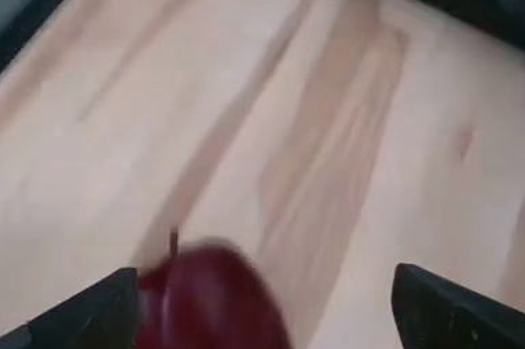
sideways offset the dark red fruit at (215, 334) vs gripper
(Unit: cm) Use signs: + is left.
+1.3
